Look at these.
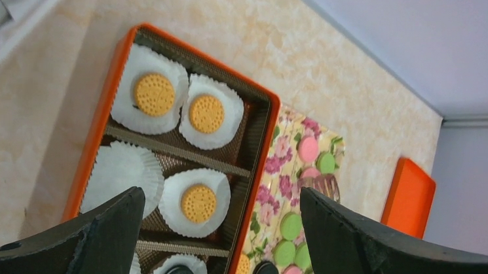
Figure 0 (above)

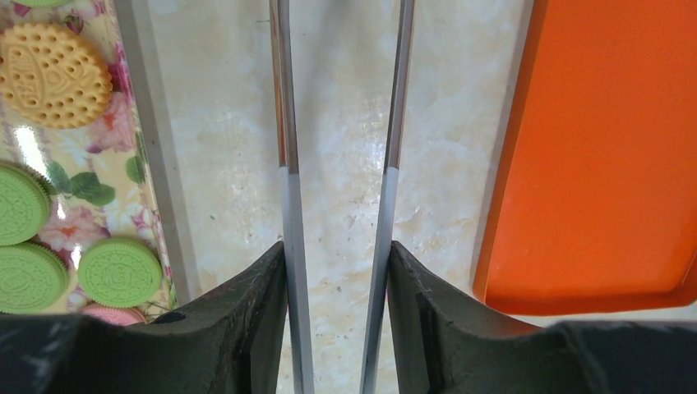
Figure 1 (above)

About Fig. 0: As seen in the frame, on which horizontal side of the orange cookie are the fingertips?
right
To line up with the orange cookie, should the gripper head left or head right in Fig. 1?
left
